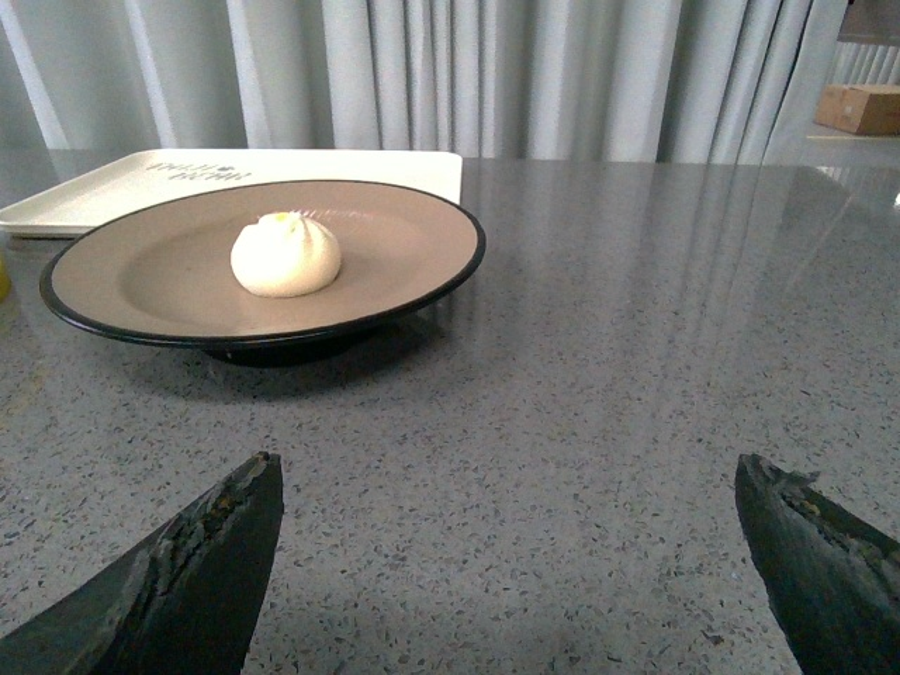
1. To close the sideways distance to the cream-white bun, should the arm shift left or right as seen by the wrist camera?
left
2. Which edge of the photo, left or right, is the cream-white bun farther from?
right
